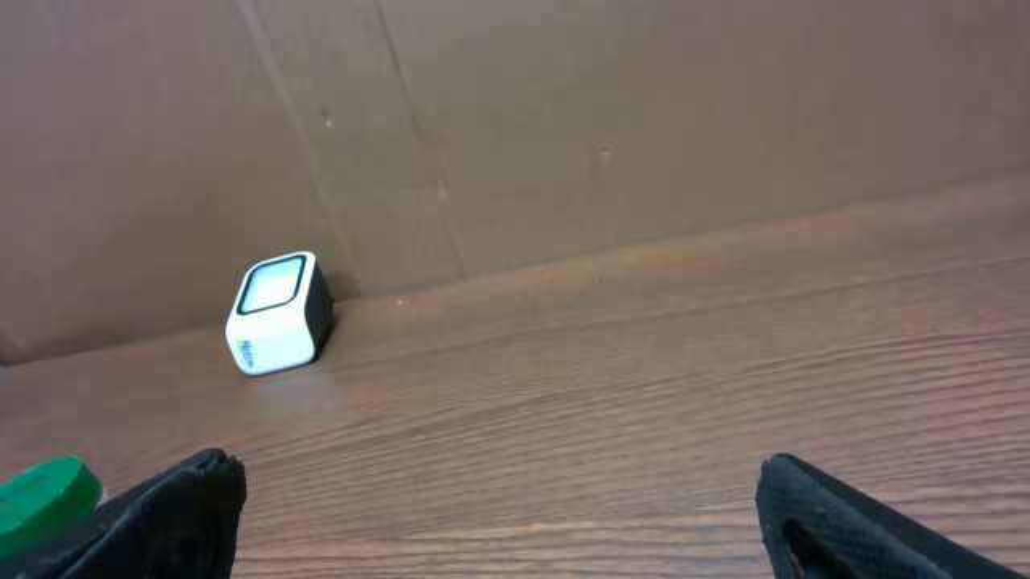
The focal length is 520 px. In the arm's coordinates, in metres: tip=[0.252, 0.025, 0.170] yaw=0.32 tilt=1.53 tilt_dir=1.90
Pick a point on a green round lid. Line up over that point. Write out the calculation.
Green round lid: at (52, 496)
Going straight down, the gripper lands: below the image
Error right in the image ≈ -0.311 m
Error up in the image ≈ 0.148 m
Image right, in the arm's axes = (cos(yaw), sin(yaw)) = (cos(0.32), sin(0.32)) = (0.949, 0.315)
Image up, in the arm's axes = (-sin(yaw), cos(yaw)) = (-0.315, 0.949)
Move = error right × image right + error up × image up = -0.311 × (0.949, 0.315) + 0.148 × (-0.315, 0.949) = (-0.342, 0.042) m
Goal = tip + move = (0.252, 0.025) + (-0.342, 0.042) = (-0.090, 0.067) m
Length of the move = √((-0.342)² + 0.042²) = 0.345 m
Lined up before moving (within 0.02 m)? 0.345 ≥ 0.02, so no
